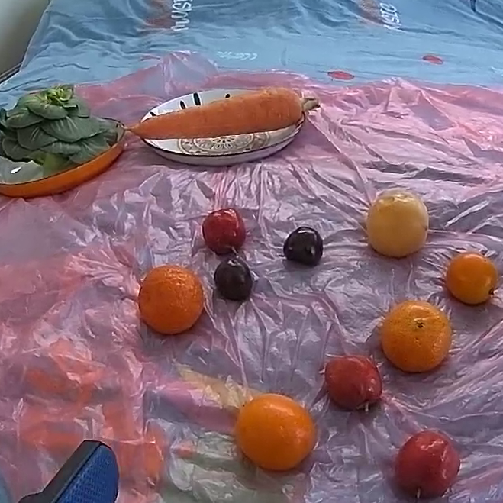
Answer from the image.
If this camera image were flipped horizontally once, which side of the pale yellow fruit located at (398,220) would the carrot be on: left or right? Right
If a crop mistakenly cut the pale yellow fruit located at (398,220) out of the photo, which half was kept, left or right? Left
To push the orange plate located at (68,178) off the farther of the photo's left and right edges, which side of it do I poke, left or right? Left
